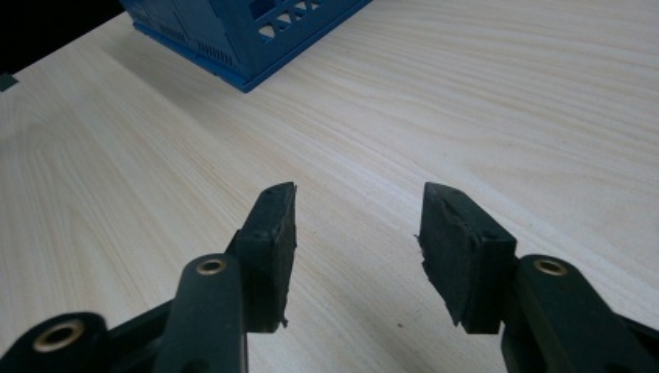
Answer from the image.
nearer item, the surface at column 373, row 308 vs the surface at column 167, row 117: surface at column 373, row 308
nearer item, the surface at column 389, row 90 vs the surface at column 350, row 16: surface at column 389, row 90
nearer item, the surface at column 415, row 39 vs the surface at column 325, row 199: surface at column 325, row 199
range to the surface at column 275, row 344 (centimetres): 15
distance from the surface at column 373, row 308 to the surface at column 415, row 39 (centimetres): 20
